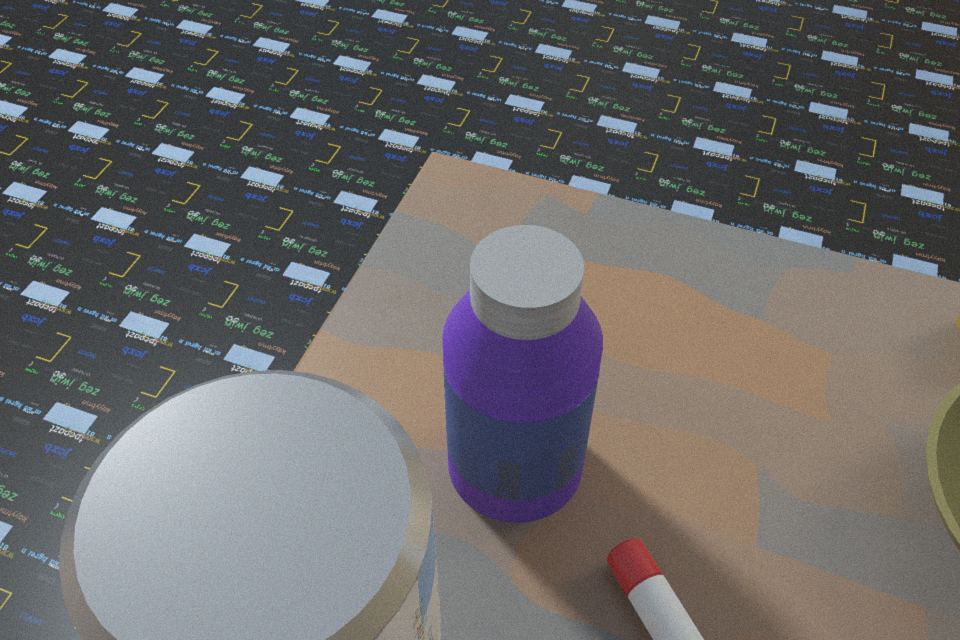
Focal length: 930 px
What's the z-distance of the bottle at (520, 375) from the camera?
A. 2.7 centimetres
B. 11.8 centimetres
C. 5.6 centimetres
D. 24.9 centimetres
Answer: D
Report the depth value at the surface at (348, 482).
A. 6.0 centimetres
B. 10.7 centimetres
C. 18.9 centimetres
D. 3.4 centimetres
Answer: C
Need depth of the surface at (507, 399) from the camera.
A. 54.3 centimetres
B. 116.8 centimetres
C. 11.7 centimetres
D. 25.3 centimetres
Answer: D
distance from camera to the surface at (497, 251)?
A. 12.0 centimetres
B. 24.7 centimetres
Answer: B
